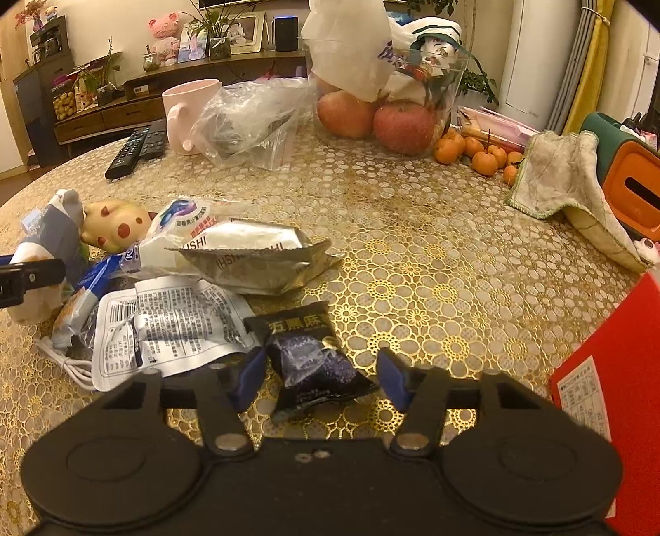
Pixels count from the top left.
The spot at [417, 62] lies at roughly 0.283 metres from the camera.
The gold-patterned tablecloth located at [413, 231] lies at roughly 0.264 metres from the camera.
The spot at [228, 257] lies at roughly 0.166 metres from the camera.
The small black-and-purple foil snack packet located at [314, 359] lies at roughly 0.146 metres from the camera.
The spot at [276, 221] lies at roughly 0.269 metres from the camera.
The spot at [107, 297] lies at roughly 0.172 metres from the camera.
